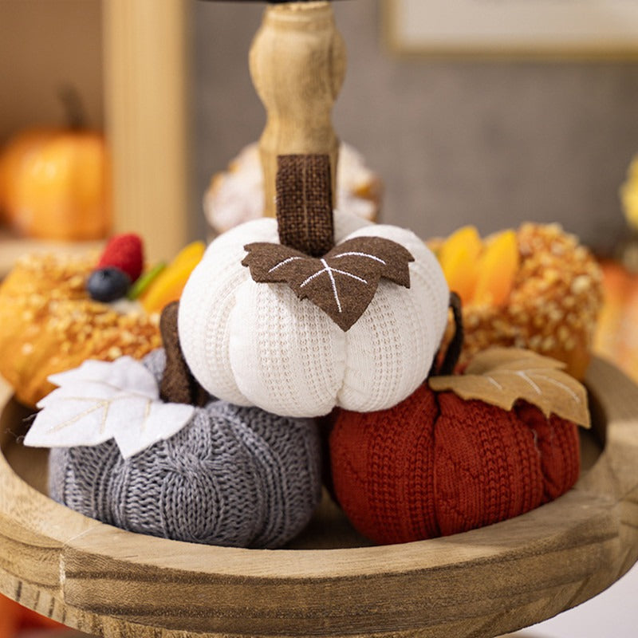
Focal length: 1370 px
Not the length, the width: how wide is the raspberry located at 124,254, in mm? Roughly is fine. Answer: The raspberry located at 124,254 measures 18 mm across.
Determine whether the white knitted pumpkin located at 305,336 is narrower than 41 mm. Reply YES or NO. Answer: NO.
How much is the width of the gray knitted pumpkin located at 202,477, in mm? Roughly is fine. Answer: The physical width of the gray knitted pumpkin located at 202,477 comes out to 93 mm.
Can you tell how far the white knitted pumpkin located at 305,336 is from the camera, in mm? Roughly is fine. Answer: The distance between the camera and the white knitted pumpkin located at 305,336 comes out to 452 mm.
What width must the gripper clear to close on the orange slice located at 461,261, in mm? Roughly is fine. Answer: The orange slice located at 461,261 measures 16 mm across.
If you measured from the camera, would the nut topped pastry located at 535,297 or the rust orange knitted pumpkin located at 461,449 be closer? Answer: Between the nut topped pastry located at 535,297 and the rust orange knitted pumpkin located at 461,449, the one more in the foreground is the rust orange knitted pumpkin.
